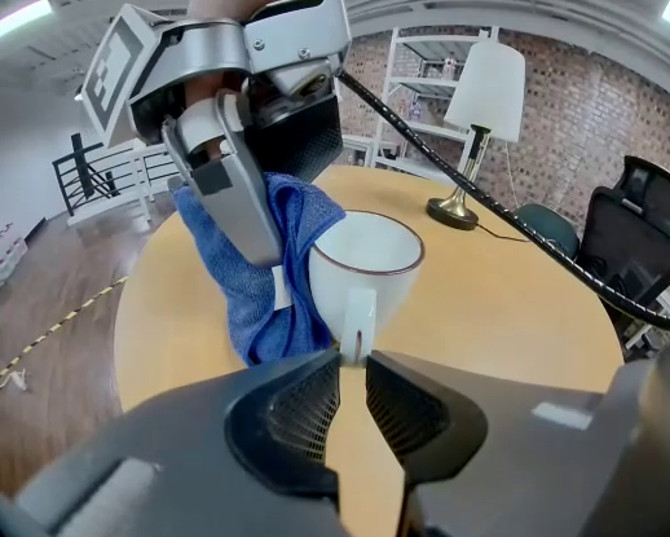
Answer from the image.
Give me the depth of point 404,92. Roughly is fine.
69 in
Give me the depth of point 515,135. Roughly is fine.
9 in
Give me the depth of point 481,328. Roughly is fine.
7 in
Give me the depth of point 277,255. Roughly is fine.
4 in
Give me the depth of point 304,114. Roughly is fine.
5 in
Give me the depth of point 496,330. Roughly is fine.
7 in
